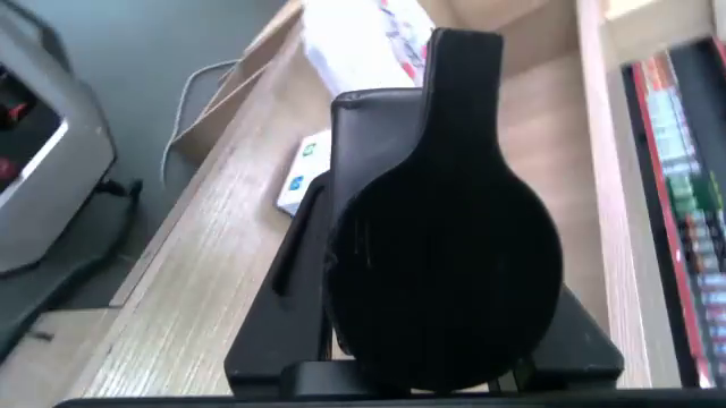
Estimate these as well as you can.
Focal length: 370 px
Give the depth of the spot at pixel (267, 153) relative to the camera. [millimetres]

389

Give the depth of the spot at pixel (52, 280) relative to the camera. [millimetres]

779

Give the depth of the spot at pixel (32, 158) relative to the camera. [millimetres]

625

